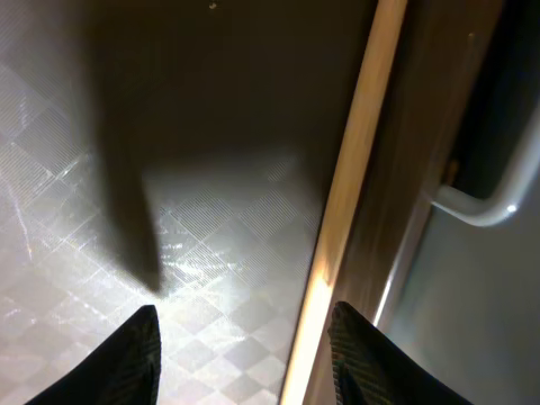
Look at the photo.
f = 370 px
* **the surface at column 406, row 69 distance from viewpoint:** 84 mm
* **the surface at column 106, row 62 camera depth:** 75 mm
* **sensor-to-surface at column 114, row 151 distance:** 83 mm
